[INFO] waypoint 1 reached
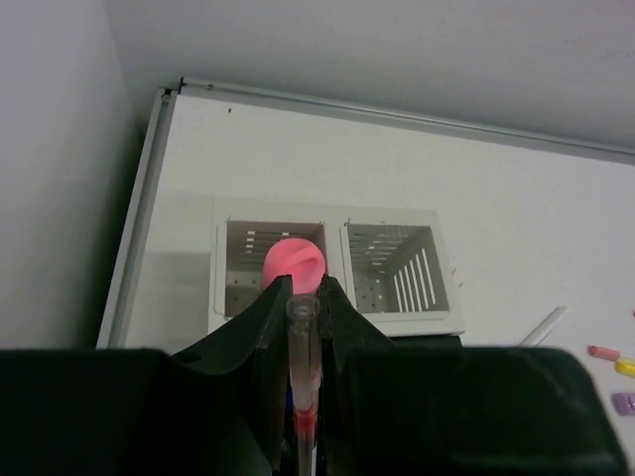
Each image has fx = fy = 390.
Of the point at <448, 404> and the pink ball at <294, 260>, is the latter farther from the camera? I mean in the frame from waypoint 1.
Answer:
yes
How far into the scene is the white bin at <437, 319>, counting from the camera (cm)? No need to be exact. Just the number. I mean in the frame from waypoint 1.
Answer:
29
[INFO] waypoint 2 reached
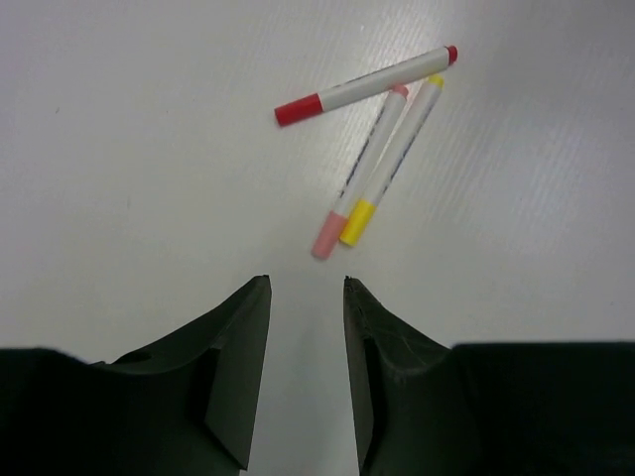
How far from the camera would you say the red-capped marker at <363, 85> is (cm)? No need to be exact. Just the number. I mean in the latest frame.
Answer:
25
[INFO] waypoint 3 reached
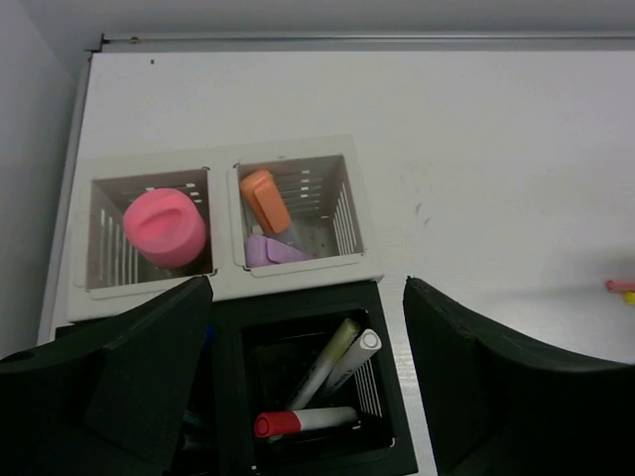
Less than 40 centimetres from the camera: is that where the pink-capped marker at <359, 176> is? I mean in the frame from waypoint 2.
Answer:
yes
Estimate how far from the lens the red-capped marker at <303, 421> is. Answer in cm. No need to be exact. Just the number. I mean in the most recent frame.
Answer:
23
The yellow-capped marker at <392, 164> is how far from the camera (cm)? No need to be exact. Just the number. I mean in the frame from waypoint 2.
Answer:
25
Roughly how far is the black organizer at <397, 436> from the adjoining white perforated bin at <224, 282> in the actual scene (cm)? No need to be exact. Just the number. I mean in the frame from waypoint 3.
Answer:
13
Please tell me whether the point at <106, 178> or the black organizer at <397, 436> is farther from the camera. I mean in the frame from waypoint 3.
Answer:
point at <106, 178>
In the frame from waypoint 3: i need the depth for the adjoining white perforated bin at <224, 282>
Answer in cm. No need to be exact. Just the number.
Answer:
23
